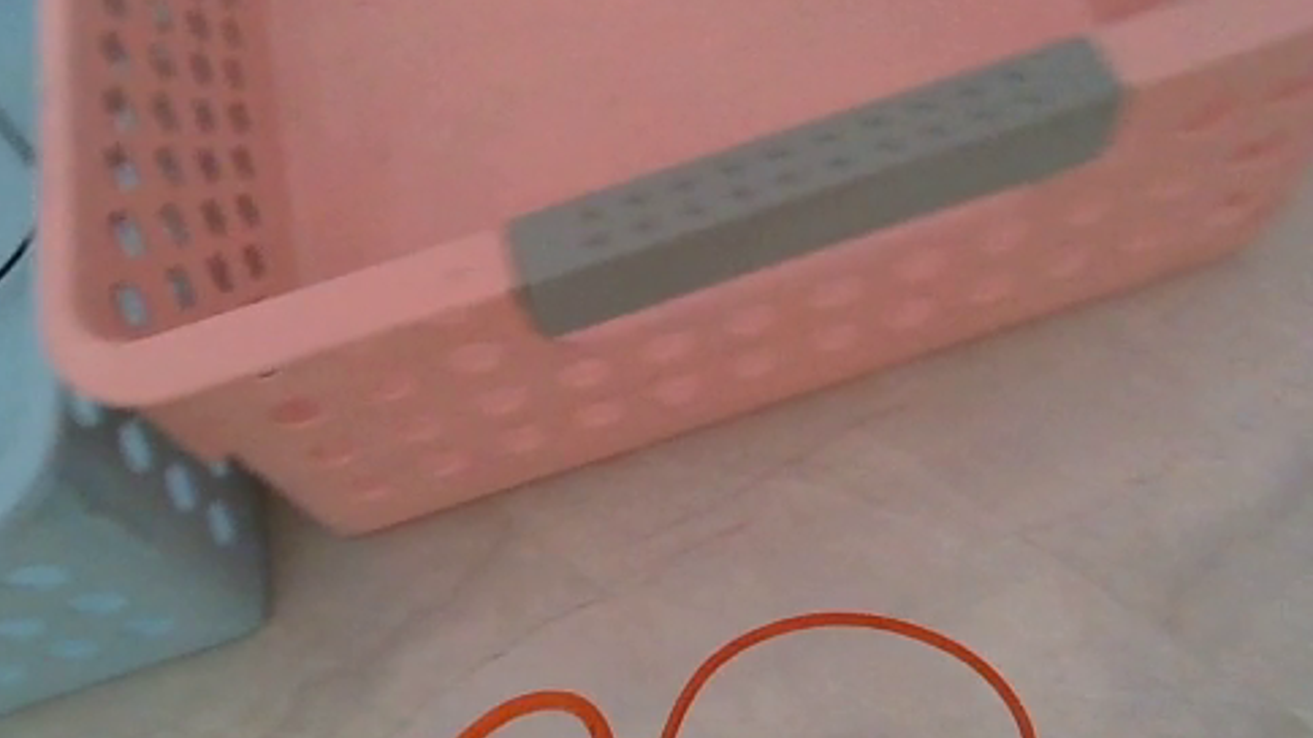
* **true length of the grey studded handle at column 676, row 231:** 3.1 in.
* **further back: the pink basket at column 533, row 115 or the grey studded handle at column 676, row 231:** The pink basket.
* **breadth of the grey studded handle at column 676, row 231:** 0.6 in.
